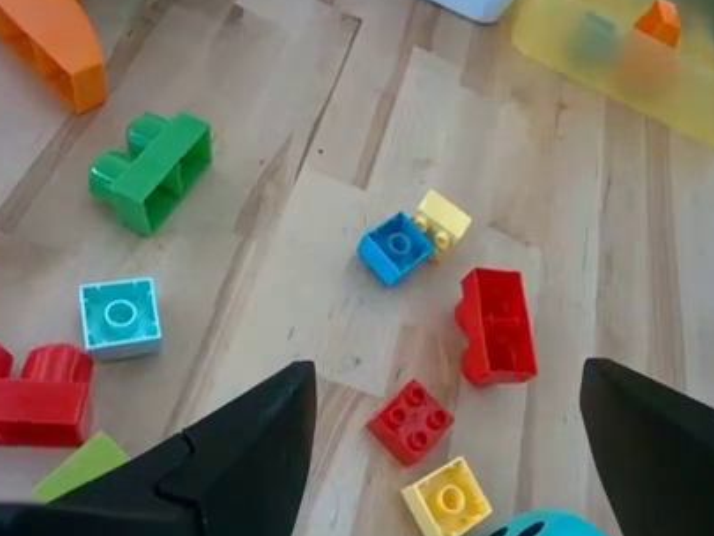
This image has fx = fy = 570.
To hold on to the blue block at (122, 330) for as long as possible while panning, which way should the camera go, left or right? left
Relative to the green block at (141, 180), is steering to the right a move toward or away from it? away from
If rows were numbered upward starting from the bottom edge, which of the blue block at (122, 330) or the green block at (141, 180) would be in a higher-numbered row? the green block
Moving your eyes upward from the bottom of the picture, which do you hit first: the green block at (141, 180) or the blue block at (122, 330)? the blue block
